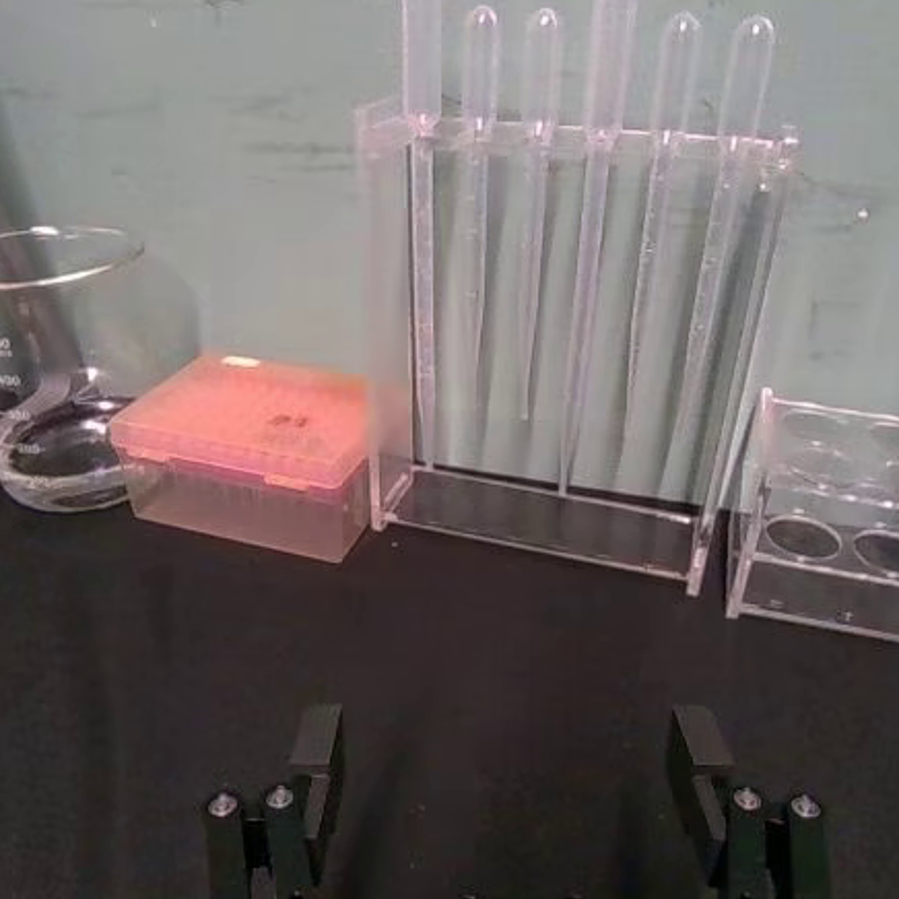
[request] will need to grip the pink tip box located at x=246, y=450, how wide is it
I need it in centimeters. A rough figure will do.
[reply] Side to side, the width of the pink tip box located at x=246, y=450 is about 12 cm.
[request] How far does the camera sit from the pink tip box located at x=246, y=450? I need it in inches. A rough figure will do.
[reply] From the lens, the pink tip box located at x=246, y=450 is about 14 in away.
